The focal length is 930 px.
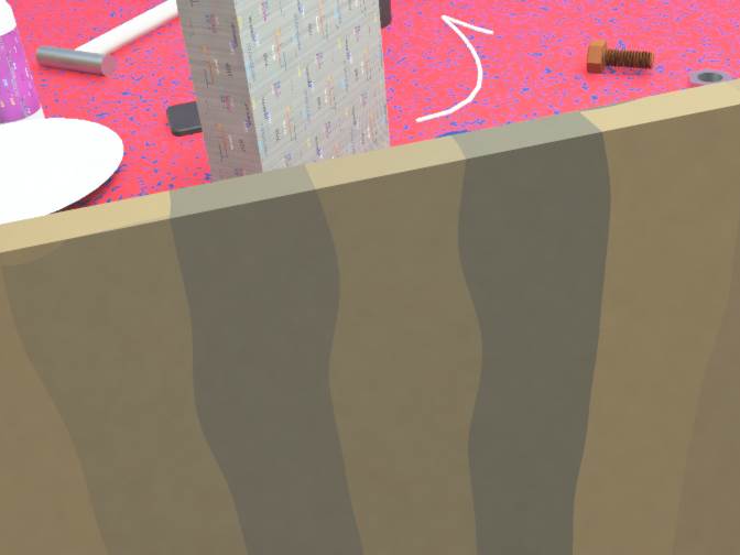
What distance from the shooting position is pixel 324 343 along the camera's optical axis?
36.0cm

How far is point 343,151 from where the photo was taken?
80.5 cm

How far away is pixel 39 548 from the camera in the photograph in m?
0.38

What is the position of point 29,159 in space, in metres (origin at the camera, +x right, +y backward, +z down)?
(-0.350, -0.950, -0.122)

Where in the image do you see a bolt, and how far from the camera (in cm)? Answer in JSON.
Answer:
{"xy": [616, 57], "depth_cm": 99.6}

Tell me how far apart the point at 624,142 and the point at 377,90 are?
51.1cm

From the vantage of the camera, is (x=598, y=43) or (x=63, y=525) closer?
(x=63, y=525)

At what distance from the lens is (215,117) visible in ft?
2.29

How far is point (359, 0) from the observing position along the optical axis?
773mm

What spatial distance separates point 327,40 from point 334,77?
0.03m

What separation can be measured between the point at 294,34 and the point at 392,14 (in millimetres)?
551

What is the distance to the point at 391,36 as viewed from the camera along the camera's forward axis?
1157mm

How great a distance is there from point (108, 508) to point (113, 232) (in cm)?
12.9

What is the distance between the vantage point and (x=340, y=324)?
1.170ft

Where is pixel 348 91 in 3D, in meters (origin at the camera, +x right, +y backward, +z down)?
(-0.018, -0.791, -0.158)

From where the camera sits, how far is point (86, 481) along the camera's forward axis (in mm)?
367
